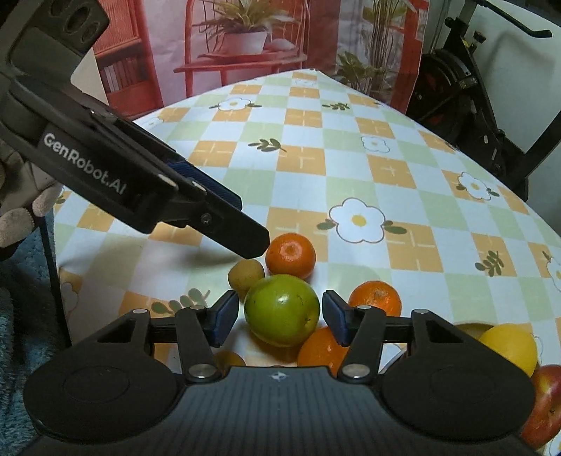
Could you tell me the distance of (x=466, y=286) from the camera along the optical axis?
0.609 ft

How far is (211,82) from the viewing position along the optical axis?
772 millimetres

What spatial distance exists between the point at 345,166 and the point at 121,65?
2.697ft

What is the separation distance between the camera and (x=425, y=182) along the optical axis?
273 mm

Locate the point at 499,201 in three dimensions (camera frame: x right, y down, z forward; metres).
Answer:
(0.297, -0.039, 0.258)

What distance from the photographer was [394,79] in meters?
0.85

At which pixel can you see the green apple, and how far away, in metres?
(281, 309), 0.133 metres

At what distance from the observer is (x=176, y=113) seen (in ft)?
1.24

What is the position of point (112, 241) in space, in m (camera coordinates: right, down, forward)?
(-0.161, 0.010, 0.217)

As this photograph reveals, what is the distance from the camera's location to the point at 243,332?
17.0 cm

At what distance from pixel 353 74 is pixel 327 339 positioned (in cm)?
98.6

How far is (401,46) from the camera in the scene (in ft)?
2.42

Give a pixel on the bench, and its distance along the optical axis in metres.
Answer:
(351,168), 0.282 metres

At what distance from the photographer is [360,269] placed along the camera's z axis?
7.93 inches

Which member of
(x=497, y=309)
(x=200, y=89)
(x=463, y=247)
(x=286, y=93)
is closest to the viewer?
(x=497, y=309)

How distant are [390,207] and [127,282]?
0.25m

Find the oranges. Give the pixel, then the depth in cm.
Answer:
(290, 255), 18.0 cm

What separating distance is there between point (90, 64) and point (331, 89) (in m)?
0.79

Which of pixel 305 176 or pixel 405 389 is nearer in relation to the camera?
pixel 405 389

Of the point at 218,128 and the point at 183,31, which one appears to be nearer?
the point at 218,128
